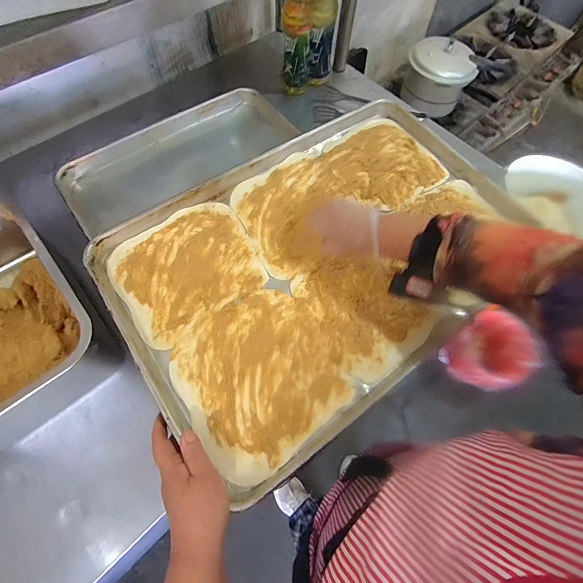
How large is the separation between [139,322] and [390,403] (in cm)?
110.0

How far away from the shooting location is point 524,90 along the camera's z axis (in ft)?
5.323

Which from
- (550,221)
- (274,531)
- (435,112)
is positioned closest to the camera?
(550,221)

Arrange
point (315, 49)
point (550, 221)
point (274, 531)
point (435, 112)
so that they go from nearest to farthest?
point (315, 49) < point (550, 221) < point (274, 531) < point (435, 112)

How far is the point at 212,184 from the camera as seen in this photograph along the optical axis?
19.96 inches

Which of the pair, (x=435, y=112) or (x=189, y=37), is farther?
(x=435, y=112)

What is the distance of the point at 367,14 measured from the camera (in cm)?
119.9

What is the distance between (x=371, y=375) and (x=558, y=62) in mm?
2401

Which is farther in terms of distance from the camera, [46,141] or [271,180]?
[46,141]

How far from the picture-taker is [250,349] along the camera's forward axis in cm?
42.6

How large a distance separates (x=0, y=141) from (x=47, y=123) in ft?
0.342

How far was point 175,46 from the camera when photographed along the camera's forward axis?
32.37 inches

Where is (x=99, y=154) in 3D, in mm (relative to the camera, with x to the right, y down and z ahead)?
(-338, -242, 570)

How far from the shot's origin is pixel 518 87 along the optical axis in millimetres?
1594

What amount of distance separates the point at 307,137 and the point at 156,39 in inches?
21.74

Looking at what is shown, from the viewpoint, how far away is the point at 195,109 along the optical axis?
629 millimetres

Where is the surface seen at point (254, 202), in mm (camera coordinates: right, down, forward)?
(-59, -146, 514)

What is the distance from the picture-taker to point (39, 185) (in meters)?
0.710

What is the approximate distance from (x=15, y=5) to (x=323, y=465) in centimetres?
139.2

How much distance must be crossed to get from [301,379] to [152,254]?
28.2cm

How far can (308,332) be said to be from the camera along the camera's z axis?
1.434 ft

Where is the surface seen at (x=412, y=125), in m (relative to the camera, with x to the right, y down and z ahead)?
(0.236, -0.322, 0.593)

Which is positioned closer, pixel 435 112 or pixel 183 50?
pixel 183 50
